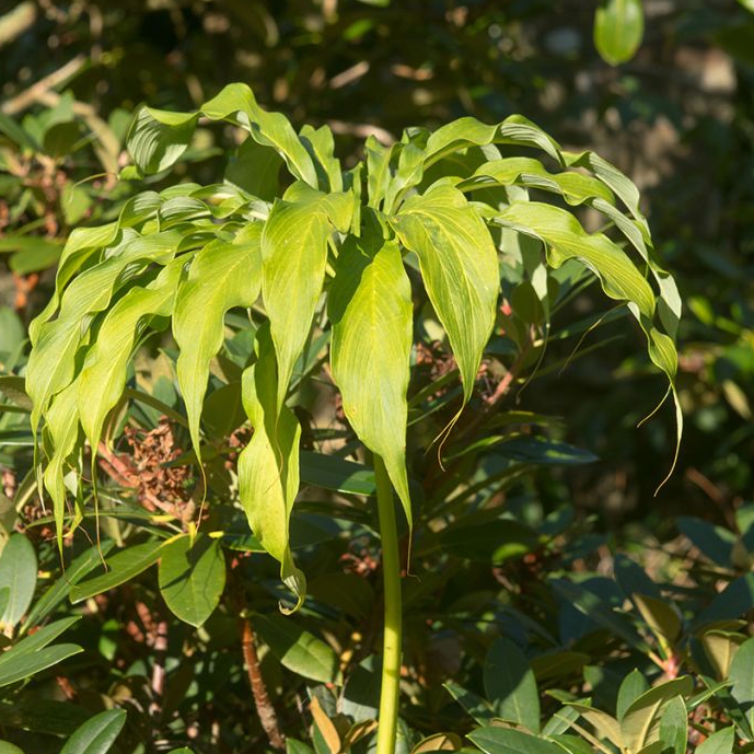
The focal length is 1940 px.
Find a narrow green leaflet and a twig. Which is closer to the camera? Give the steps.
Narrow green leaflet: at (375, 351), depth: about 120.4 cm
Twig: at (254, 670), depth: about 156.0 cm
Compare the depths: 120.4 < 156.0
Closer: narrow green leaflet
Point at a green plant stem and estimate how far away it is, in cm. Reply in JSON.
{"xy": [385, 682], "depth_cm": 136.0}
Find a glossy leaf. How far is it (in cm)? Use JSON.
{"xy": [207, 312], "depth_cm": 121.5}
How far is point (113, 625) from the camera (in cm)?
173.9
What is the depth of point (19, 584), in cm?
150.1
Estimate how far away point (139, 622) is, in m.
1.71
